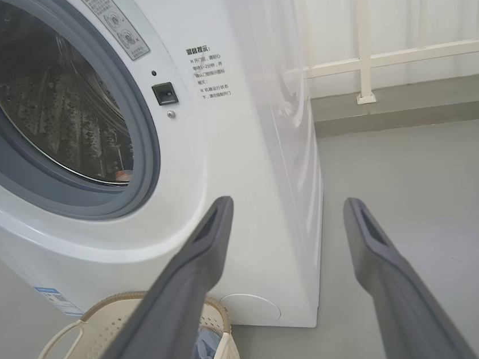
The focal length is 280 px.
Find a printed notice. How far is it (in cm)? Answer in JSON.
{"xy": [205, 59], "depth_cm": 24.7}
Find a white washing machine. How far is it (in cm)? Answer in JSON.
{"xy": [66, 76], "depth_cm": 65.9}
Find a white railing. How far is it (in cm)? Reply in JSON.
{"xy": [383, 59], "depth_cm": 106.7}
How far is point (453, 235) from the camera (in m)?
0.619
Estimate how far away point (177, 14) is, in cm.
22.9
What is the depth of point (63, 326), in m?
0.655
